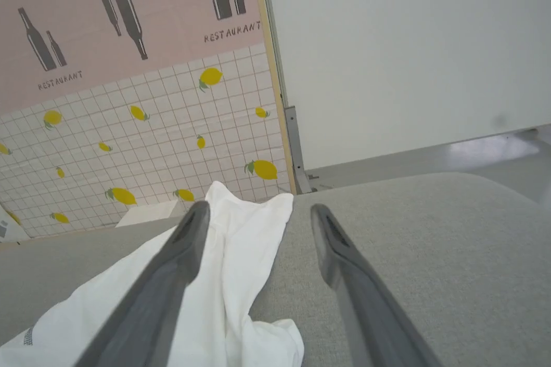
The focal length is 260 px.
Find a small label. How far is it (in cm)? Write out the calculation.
Location: (217, 35)
Opposite edges: (204, 39), (260, 24)
Span in pixels = √((260 - 204)² + (39 - 24)²) = 58 px
Actual span ≈ 17.1 cm
Distance from the camera = focal length × actual span / span in pixels = 260 × 17.1 / 58 = 76.7 cm
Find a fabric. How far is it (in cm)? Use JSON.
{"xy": [223, 343], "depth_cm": 22.7}
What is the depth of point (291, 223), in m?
0.385
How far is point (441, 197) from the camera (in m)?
0.378
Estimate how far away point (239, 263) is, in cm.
30.6
